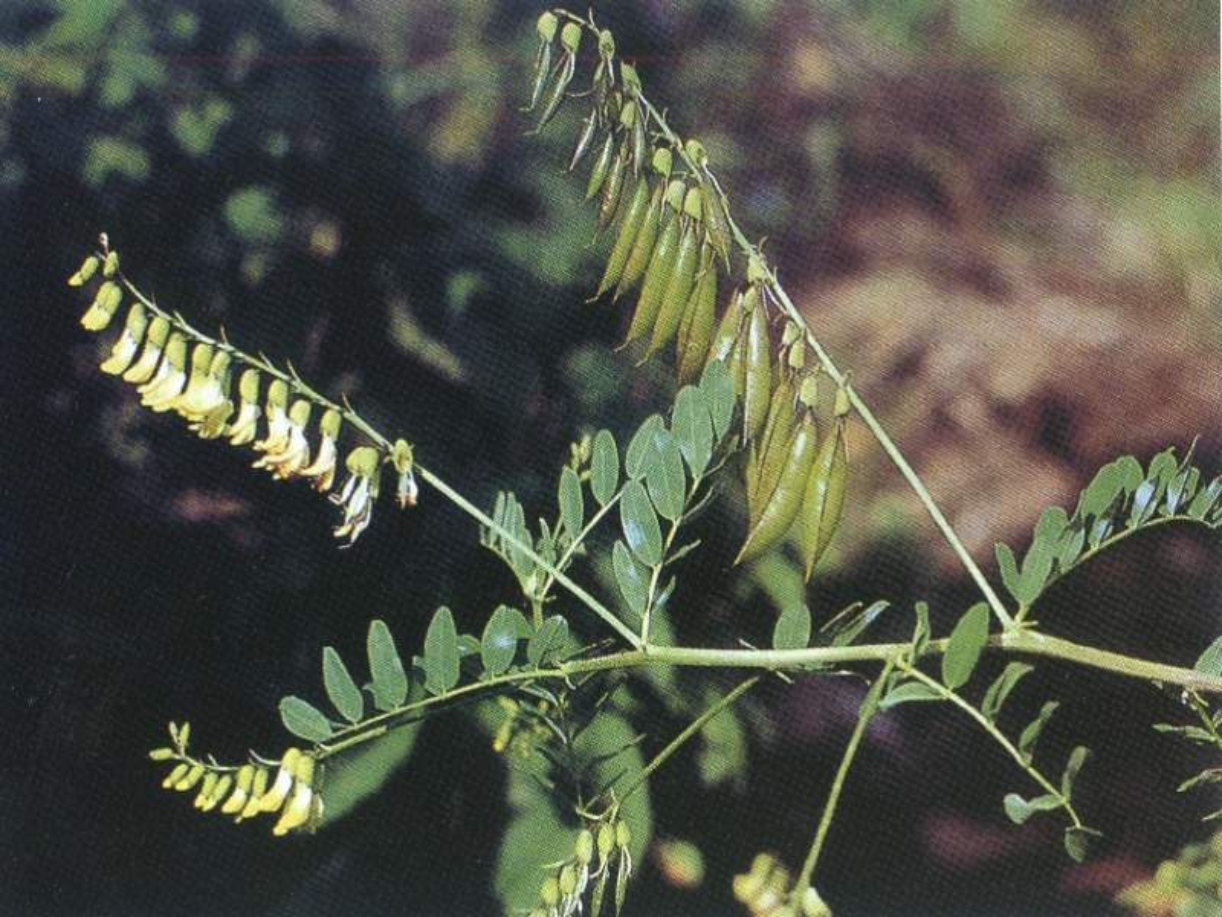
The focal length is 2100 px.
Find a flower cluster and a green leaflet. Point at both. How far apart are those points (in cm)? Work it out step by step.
Flower cluster: at (243, 408), depth ≈ 35.4 cm
Green leaflet: at (385, 668), depth ≈ 34.9 cm
Difference across the image ≈ 5.0 cm
Depth difference = 35.4 - 34.9 = 0.5 cm
Total distance = √(difference across the image² + depth difference²) = √(5.0² + 0.5²) = 5.0 cm
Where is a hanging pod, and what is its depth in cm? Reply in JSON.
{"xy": [825, 489], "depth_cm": 35.7}
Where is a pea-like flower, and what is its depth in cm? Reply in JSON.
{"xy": [358, 492], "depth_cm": 36.1}
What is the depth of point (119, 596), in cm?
37.8
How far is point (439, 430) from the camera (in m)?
0.374
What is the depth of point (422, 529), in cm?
37.2
